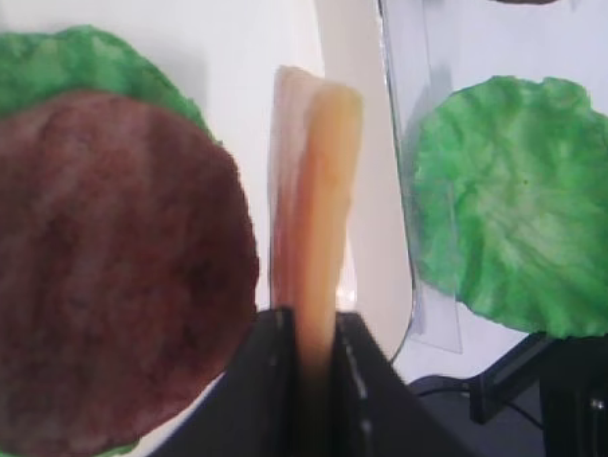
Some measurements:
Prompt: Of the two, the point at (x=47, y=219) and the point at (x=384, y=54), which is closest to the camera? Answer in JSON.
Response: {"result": "point at (x=47, y=219)"}

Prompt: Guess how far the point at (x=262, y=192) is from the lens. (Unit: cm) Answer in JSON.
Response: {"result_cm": 24.5}

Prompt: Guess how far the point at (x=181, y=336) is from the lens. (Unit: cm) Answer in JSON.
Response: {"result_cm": 17.9}

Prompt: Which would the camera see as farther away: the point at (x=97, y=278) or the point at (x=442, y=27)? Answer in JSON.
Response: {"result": "point at (x=442, y=27)"}

